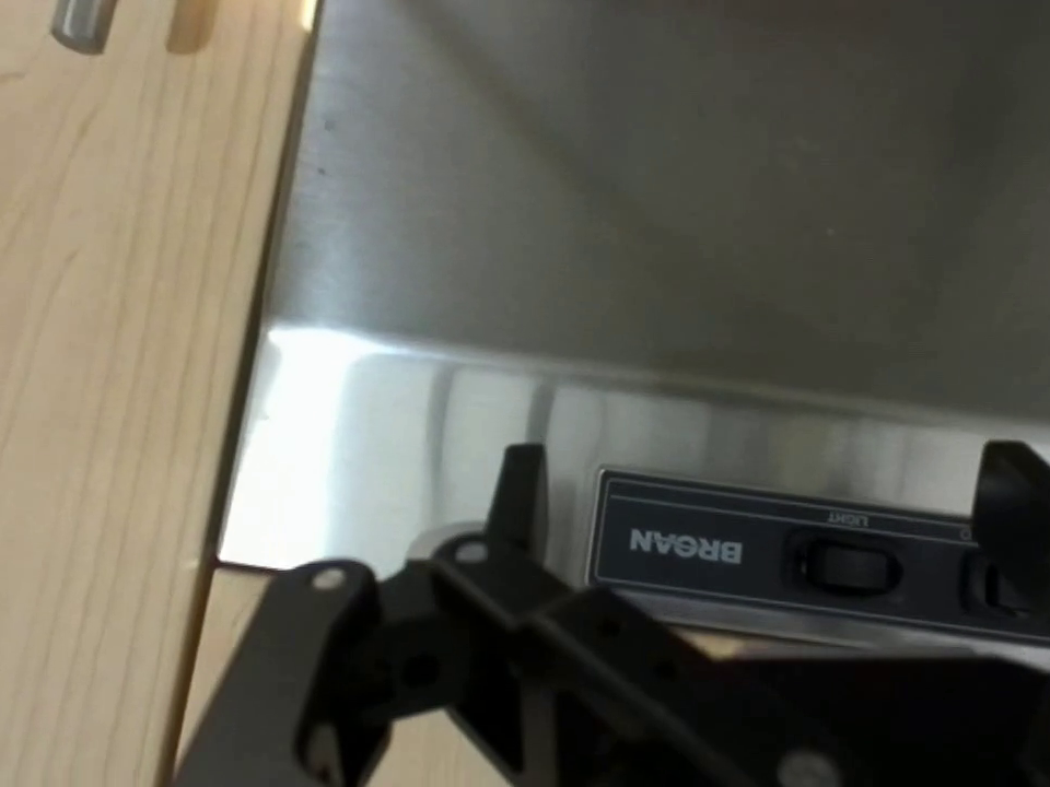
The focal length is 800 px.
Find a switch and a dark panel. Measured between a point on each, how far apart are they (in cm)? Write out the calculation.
Switch: at (848, 566), depth ≈ 20.5 cm
Dark panel: at (765, 563), depth ≈ 20.8 cm
Offset across the image ≈ 2.1 cm
Depth offset = 20.8 − 20.5 = 0.3 cm
Straight-line distance = √(offset across the image² + depth offset²) = √(2.1² + 0.3²) = 2.1 cm
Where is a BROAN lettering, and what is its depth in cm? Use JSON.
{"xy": [685, 547], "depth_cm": 20.9}
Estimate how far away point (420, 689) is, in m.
0.115
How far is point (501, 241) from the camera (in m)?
0.175
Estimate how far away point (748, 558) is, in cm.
20.8
